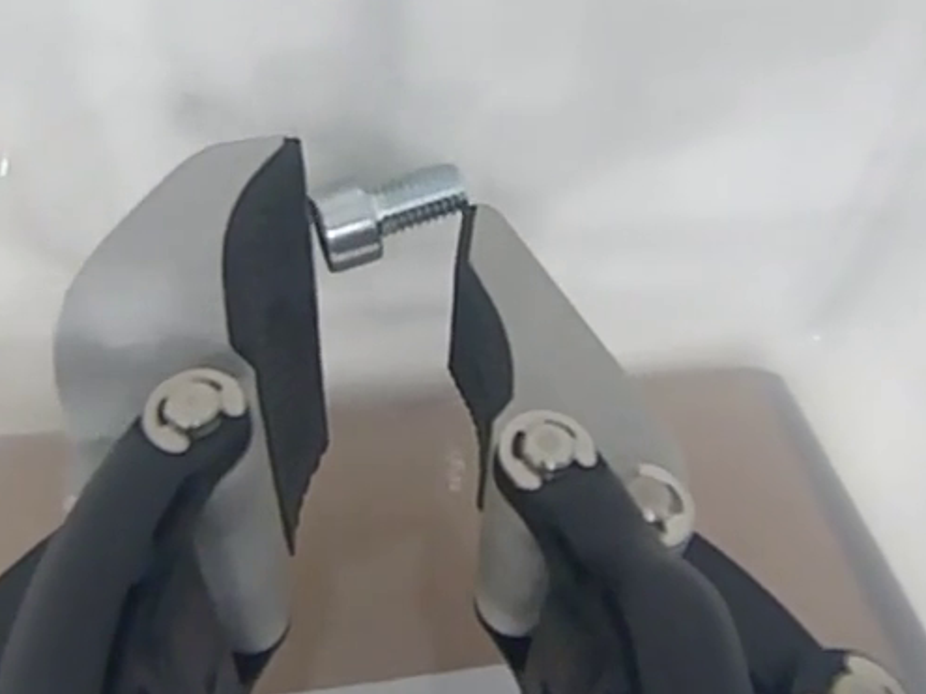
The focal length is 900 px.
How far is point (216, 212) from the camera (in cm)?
11.2
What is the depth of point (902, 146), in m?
0.141
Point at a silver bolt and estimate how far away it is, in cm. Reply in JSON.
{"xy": [354, 219], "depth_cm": 12.7}
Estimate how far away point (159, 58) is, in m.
0.111
